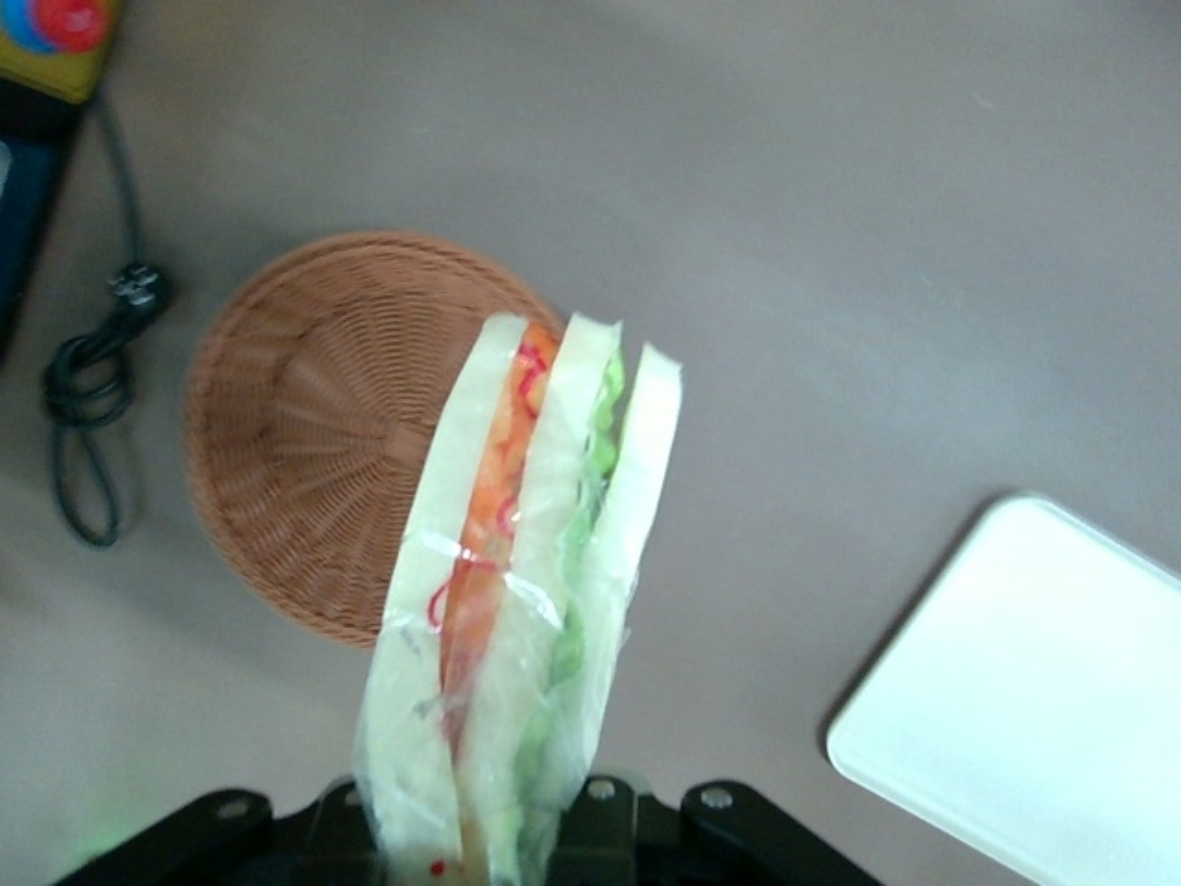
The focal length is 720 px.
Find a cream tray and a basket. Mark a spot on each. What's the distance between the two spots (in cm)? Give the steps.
Cream tray: pixel (1034, 722), depth ≈ 56.0 cm
Basket: pixel (323, 434), depth ≈ 53.2 cm
Gap in the image plane ≈ 59.3 cm
Depth gap = 56.0 − 53.2 = 2.8 cm
Straight-line distance = √(gap in the image plane² + depth gap²) = √(59.3² + 2.8²) = 59.4 cm
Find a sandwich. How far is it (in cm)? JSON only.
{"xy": [526, 591], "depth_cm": 12.1}
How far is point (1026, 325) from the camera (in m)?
0.503
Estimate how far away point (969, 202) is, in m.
0.489
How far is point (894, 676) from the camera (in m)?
0.556
